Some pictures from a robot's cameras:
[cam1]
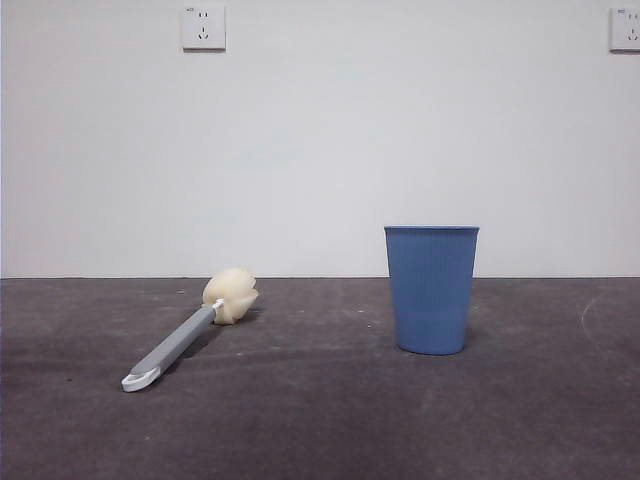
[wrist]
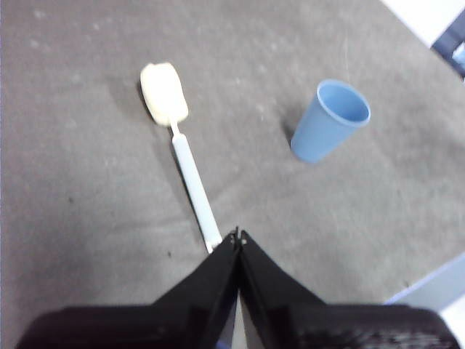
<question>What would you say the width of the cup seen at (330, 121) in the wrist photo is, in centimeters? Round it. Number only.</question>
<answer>7</answer>
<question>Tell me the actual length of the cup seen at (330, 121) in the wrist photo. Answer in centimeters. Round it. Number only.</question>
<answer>12</answer>
